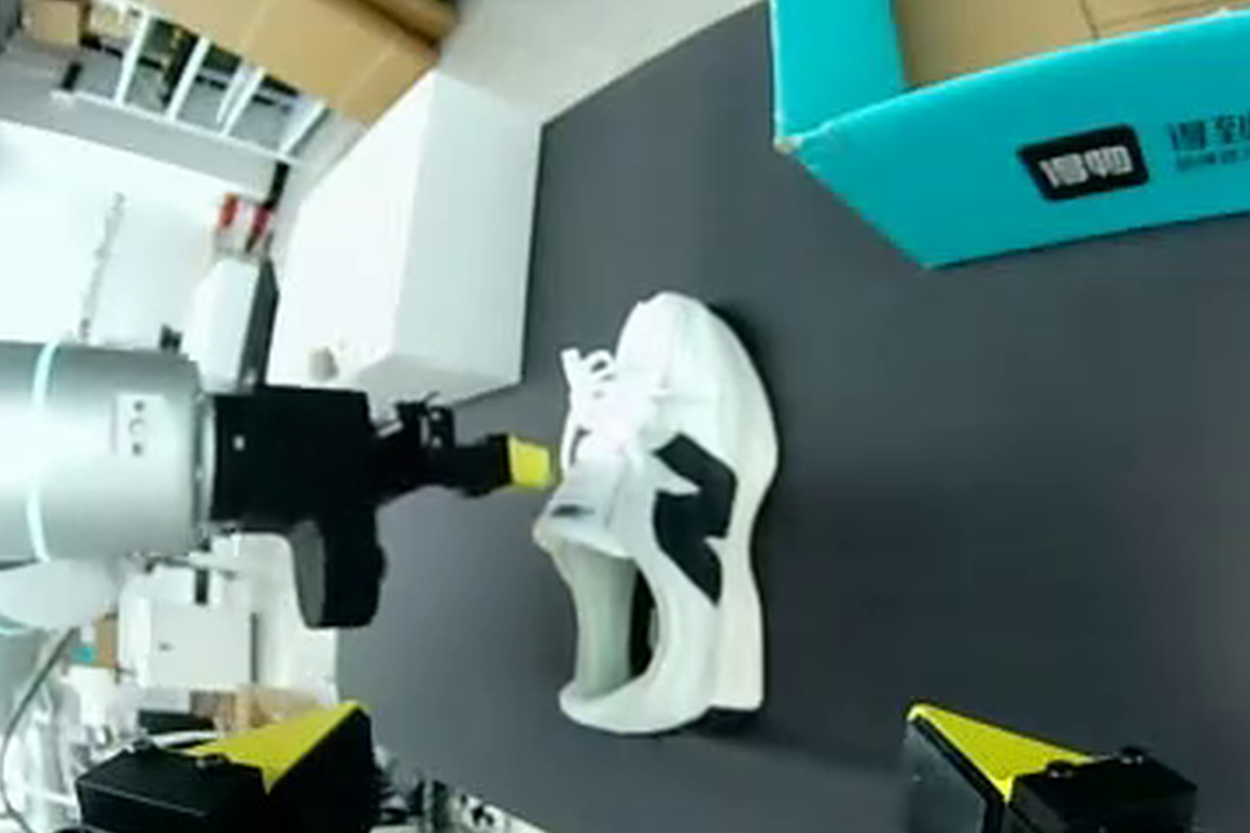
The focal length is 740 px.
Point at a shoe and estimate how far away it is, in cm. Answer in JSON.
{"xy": [674, 435], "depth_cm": 45.8}
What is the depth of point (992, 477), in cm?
37.0
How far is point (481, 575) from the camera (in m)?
0.696
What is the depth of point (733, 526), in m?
0.462
